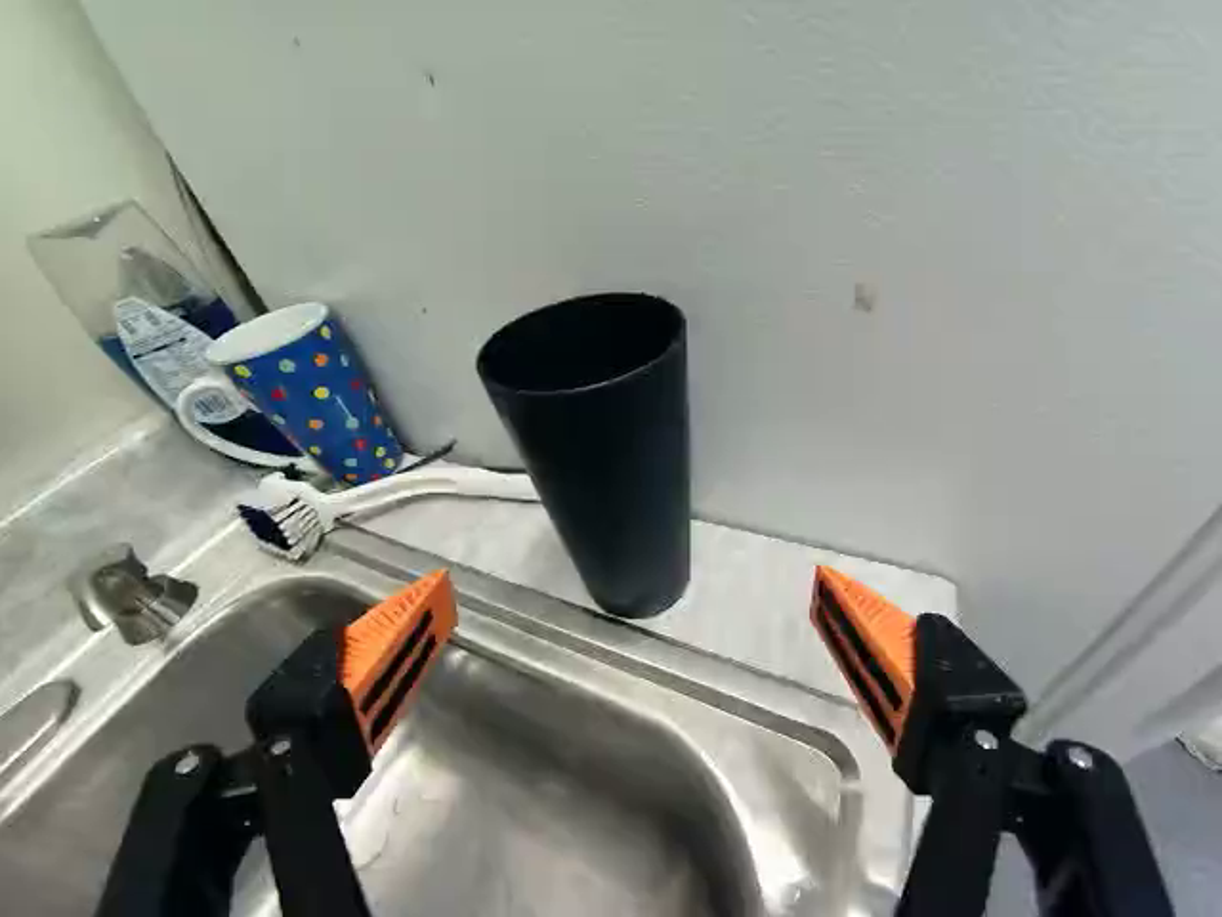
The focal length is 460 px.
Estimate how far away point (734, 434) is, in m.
0.27
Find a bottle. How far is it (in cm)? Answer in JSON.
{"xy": [167, 354], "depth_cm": 34.0}
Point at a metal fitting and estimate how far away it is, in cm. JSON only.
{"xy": [134, 591], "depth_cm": 31.6}
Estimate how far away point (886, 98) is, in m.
0.15
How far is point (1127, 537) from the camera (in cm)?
20.8
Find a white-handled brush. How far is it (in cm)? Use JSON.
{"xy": [424, 484], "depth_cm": 37.9}
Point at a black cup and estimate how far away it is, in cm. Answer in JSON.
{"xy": [613, 461], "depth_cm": 18.8}
